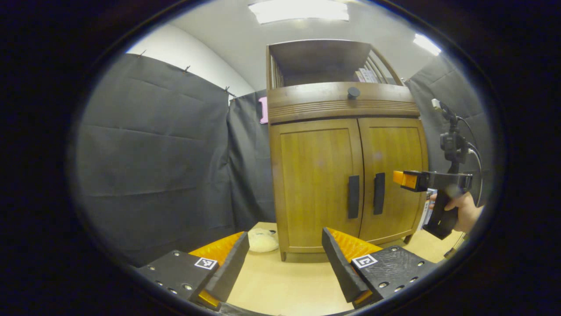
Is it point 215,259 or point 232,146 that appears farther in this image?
point 232,146

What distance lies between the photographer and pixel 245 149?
1.21 meters

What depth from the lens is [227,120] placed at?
1328mm

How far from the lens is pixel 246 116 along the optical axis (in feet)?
4.20

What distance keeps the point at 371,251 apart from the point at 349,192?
0.28 m

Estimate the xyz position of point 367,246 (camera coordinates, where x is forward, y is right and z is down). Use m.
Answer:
(0.079, 0.075, 0.085)

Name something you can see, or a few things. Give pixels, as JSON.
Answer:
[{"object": "shoe cabinet", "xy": [346, 175]}, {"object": "square black-and-white fiducial marker", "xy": [206, 263]}]

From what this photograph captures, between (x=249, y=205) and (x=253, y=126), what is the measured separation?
31.60 inches

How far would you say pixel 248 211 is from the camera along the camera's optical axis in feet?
3.70

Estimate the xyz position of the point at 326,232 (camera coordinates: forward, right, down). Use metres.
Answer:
(0.124, 0.050, 0.090)

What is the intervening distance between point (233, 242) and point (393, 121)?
0.49 meters

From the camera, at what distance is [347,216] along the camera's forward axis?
1.071 feet

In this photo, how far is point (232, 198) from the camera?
118.3 centimetres

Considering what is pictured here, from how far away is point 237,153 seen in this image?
122.6 cm

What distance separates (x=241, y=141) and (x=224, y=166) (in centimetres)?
30.6

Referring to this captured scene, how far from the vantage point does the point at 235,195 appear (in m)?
1.18
